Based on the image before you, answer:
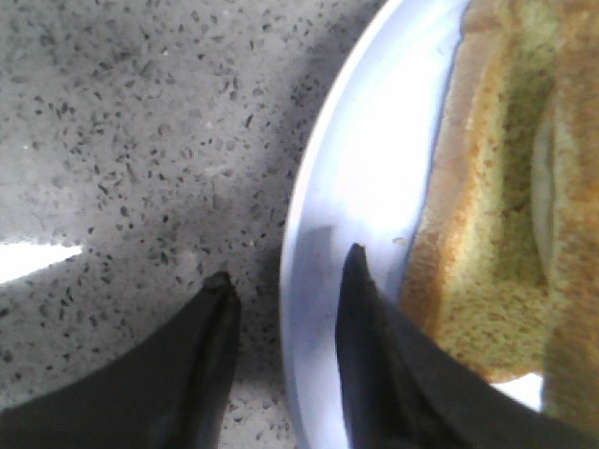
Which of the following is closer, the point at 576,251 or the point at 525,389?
the point at 576,251

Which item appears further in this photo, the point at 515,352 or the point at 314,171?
the point at 515,352

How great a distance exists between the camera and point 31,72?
0.381 ft

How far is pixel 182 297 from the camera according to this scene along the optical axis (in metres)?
0.134

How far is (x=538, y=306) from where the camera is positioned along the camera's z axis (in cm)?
14.4

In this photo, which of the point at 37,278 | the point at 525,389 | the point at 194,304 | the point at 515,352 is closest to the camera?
the point at 194,304

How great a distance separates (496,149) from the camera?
135 mm

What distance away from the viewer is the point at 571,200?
0.108 metres

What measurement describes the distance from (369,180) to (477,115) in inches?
1.40

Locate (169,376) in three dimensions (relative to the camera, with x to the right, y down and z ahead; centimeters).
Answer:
(-2.0, 2.3, 7.3)

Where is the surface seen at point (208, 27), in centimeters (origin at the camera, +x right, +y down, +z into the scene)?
(-2.5, -5.5, 12.9)

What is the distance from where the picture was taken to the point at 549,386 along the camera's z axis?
0.111 meters

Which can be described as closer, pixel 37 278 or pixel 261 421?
pixel 37 278

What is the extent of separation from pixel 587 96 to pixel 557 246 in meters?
0.035

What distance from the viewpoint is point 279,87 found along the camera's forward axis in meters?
0.137

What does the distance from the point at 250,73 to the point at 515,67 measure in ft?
0.249

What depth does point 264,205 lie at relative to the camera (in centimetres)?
13.9

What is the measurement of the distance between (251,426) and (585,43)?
13.6 centimetres

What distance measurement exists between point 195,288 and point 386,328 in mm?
62

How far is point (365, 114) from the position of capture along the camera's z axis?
13.9 centimetres

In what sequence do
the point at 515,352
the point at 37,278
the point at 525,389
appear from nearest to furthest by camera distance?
the point at 37,278
the point at 515,352
the point at 525,389

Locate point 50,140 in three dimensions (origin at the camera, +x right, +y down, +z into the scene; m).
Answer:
(-0.063, -0.021, 0.119)

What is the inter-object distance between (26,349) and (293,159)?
0.087m
